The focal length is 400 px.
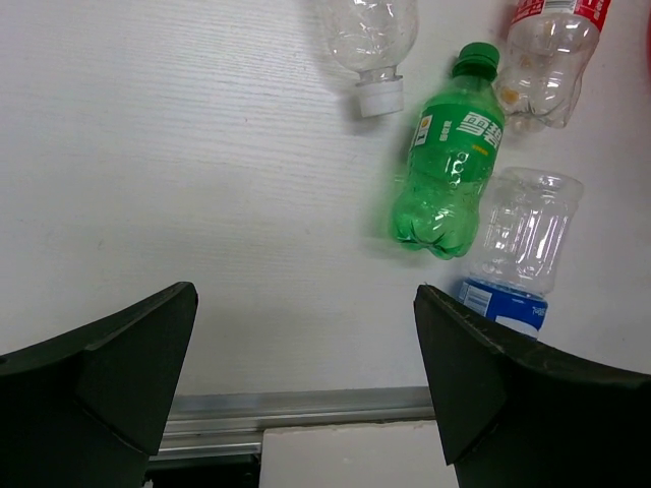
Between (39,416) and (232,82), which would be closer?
(39,416)

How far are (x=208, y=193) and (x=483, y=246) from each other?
23.3 cm

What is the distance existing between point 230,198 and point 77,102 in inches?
4.55

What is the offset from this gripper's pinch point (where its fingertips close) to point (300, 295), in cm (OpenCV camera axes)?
(-0.8, 2.0, 16.5)

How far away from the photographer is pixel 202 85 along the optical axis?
27.4cm

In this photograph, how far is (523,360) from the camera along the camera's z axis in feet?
0.25

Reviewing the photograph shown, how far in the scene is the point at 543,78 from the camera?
283mm

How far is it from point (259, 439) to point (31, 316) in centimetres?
19.5

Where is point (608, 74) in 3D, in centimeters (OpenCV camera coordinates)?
(25.5, -15.2, 34.6)

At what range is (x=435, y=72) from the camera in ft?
1.02

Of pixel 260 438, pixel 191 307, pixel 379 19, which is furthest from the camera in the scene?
pixel 260 438

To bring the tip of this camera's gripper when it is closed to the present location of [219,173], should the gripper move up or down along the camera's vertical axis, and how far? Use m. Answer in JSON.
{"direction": "up", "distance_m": 0.070}

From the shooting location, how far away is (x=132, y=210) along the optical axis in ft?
0.91

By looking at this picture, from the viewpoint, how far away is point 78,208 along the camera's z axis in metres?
0.27

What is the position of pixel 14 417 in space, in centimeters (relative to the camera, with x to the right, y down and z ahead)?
(-4.8, 2.7, 6.2)

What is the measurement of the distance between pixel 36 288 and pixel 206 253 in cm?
11.6

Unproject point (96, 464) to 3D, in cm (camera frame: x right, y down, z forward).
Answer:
(-4.8, 4.7, 8.5)

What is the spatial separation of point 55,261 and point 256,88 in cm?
18.4

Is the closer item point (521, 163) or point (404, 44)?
point (404, 44)

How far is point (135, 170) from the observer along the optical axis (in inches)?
10.75

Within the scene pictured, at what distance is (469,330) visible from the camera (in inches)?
3.82

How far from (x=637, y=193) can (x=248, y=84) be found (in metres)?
0.37

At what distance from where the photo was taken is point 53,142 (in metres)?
0.26

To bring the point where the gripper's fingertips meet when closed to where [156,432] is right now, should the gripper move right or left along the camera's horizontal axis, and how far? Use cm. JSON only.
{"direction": "left", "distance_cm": 4.2}

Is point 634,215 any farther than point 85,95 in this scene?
Yes

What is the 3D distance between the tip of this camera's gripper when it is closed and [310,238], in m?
0.16

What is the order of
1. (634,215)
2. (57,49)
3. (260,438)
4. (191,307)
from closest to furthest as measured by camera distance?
(191,307)
(57,49)
(260,438)
(634,215)
